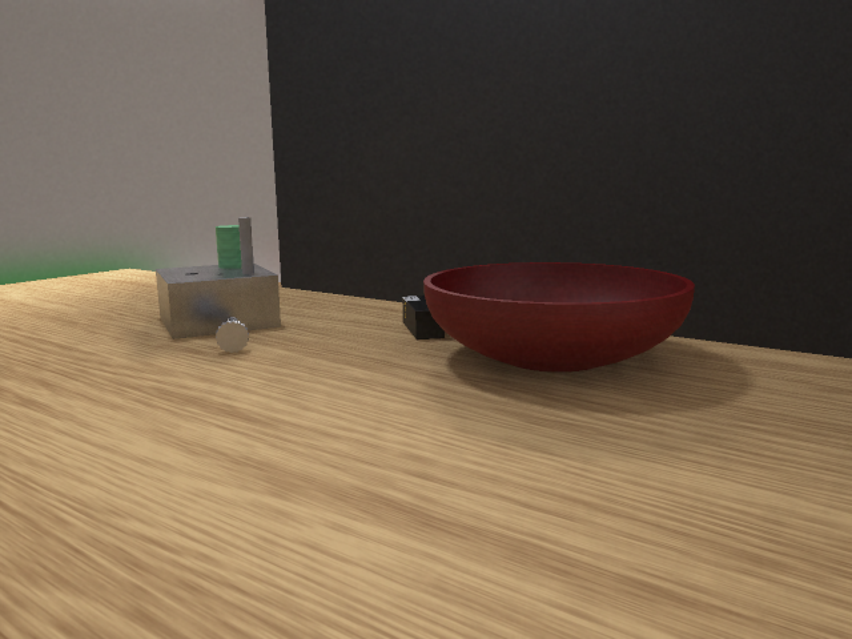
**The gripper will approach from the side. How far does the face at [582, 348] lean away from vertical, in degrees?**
39

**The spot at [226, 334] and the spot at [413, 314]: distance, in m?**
0.144

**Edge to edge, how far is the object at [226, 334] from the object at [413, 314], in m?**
0.128

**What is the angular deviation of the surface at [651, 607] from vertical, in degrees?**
90

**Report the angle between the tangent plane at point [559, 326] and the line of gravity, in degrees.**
13

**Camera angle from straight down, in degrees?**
78

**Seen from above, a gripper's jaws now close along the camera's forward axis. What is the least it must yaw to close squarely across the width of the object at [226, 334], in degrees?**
75

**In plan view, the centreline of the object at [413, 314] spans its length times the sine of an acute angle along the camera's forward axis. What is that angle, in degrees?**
79

